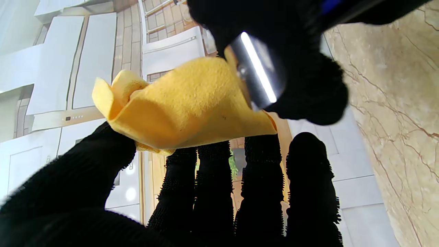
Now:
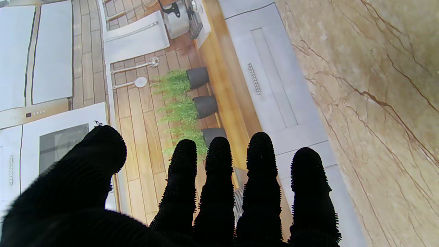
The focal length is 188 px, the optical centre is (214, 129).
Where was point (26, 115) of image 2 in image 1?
[66, 118]
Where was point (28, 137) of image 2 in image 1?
[65, 139]
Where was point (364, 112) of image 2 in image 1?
[432, 156]
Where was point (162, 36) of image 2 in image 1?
[199, 51]
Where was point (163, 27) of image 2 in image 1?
[201, 42]
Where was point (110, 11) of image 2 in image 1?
[151, 24]
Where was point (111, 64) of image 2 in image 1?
[148, 75]
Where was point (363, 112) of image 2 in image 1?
[430, 156]
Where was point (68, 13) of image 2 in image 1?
[112, 24]
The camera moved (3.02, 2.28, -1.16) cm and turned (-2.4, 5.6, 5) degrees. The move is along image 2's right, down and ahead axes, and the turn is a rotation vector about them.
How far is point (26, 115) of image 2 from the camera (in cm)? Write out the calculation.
Match in image 1: (66, 118)
Lens distortion: small
With the camera's turn undone = (66, 118) rotated by (2.4, -5.6, -5) degrees = (33, 124)
Parallax in y = 124 − 115 = 9 px, too small to triangulate
Depth ≈ 45.5 cm
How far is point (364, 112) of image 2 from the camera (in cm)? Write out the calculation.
Match in image 1: (432, 156)
Lens distortion: too large to triangulate
Depth ≈ 24.1 cm
